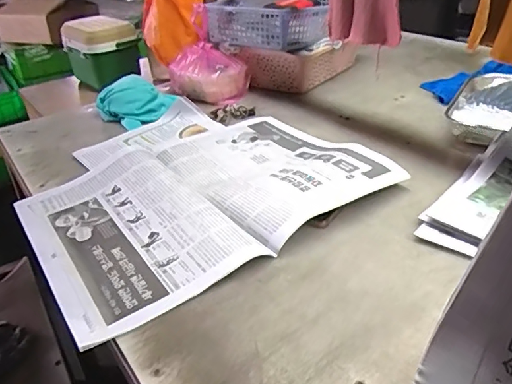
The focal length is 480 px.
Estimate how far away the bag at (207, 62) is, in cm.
116.6
